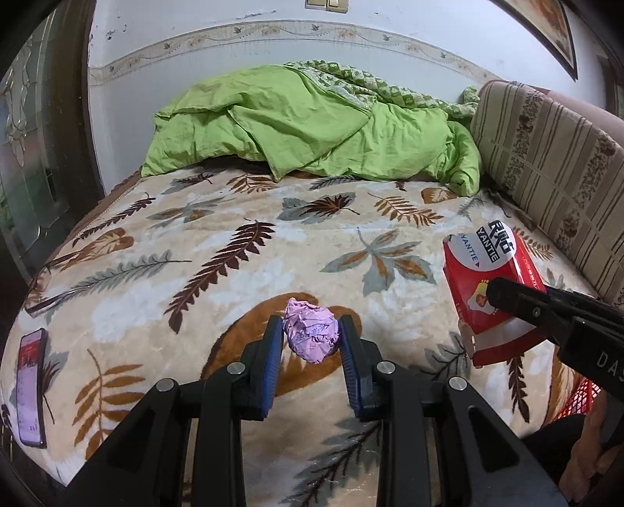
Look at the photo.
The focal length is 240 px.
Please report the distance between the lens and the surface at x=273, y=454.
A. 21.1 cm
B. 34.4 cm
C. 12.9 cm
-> C
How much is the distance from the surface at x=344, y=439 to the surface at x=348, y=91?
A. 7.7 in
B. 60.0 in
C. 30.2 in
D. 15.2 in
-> C
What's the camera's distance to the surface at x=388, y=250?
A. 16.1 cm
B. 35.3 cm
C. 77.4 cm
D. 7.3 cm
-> B
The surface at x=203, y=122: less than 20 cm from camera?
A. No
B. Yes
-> A
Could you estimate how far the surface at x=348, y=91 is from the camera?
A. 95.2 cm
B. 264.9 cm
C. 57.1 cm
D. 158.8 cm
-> C
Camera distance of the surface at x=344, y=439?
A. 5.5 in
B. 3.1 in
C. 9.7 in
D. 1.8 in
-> A
